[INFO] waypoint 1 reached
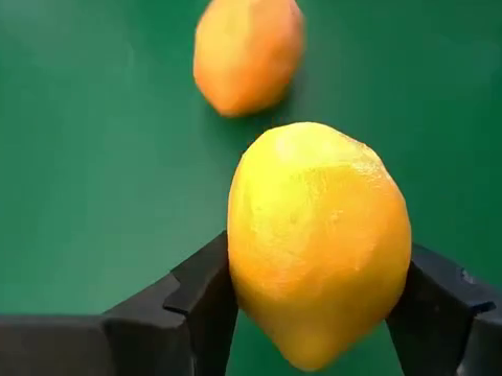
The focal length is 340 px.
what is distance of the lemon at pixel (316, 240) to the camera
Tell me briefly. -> About 7.0 cm from the camera.
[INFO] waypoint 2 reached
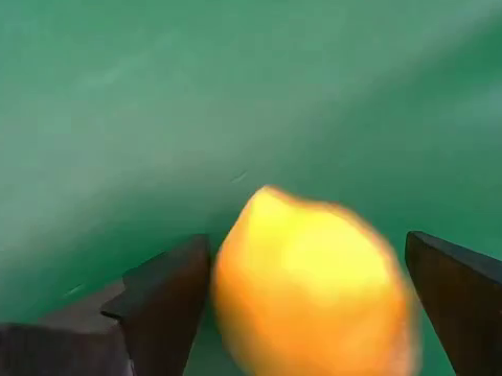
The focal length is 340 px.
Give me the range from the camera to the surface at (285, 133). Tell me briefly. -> The surface at (285, 133) sits about 13.5 cm away.
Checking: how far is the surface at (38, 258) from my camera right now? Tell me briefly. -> The depth is 10.6 cm.
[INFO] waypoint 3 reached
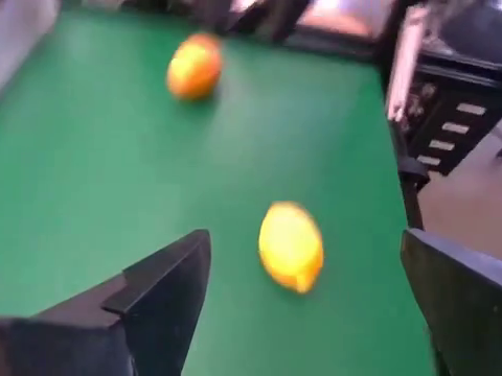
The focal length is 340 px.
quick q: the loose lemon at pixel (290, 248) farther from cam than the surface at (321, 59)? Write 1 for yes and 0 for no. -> 0
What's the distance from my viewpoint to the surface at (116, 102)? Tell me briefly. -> Somewhere near 37.4 cm.
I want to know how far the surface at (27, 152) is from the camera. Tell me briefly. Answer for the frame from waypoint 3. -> I'd estimate 32.2 cm.
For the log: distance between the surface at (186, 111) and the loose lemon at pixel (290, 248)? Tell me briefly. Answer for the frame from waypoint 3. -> My estimate is 20.4 cm.
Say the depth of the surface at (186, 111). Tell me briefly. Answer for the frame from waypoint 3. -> Somewhere near 38.2 cm.
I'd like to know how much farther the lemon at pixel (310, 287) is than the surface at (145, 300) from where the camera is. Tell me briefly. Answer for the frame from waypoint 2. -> Approximately 2.2 cm.
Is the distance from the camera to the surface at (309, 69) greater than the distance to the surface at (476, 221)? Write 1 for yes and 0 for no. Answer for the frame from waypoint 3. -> 0
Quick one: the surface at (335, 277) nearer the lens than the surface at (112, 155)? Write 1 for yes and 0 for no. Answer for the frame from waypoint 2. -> 1
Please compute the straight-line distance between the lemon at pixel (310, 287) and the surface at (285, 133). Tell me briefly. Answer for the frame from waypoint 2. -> About 6.7 cm, straight-line.
